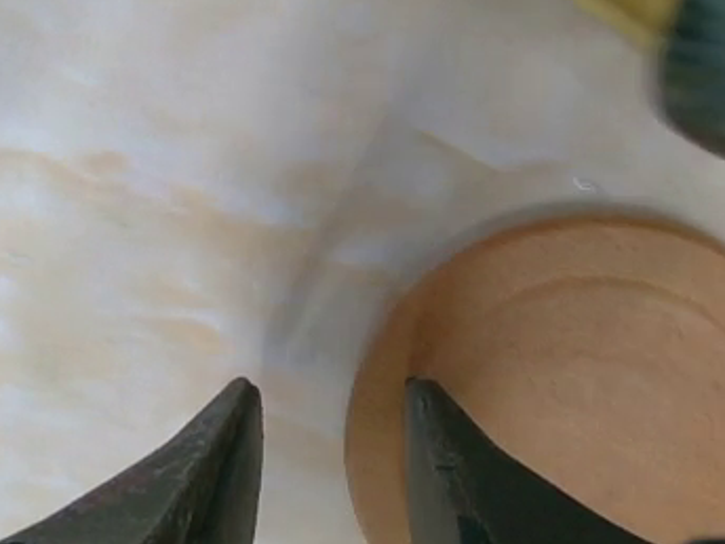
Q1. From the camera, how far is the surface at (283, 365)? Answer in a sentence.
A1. The surface at (283, 365) appears at a camera distance of 15.8 cm.

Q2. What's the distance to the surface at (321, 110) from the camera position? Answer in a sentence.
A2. In camera coordinates, the surface at (321, 110) has a depth of 14.7 cm.

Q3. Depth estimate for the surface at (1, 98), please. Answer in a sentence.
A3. The camera sees the surface at (1, 98) at a depth of 14.9 cm.

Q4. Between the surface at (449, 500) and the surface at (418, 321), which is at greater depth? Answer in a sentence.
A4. Looking at the surface at (449, 500) and the surface at (418, 321), the one further back is the surface at (418, 321).

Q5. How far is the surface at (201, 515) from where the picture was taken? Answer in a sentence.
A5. The surface at (201, 515) sits 8.8 cm from the camera.

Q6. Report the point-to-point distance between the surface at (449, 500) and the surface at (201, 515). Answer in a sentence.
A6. The distance of the surface at (449, 500) from the surface at (201, 515) is about 2.7 cm.

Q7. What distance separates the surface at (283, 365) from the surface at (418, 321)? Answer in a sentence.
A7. A straight line from the surface at (283, 365) to the surface at (418, 321) would be 2.8 cm long.

